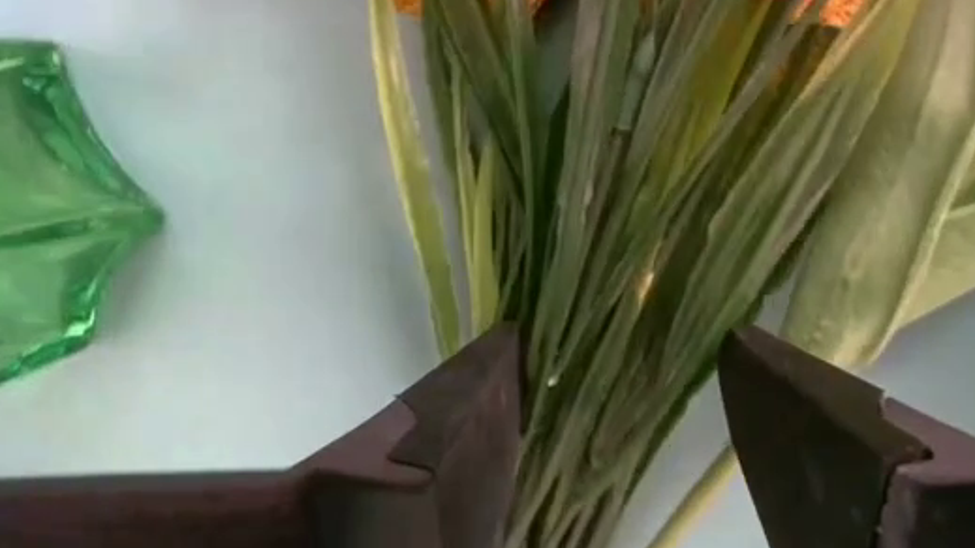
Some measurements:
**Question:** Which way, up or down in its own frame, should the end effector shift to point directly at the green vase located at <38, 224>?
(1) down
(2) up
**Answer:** 2

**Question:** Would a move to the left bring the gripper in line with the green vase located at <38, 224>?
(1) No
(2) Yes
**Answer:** 2

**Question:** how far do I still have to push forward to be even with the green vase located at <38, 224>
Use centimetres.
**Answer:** 0.5 centimetres.

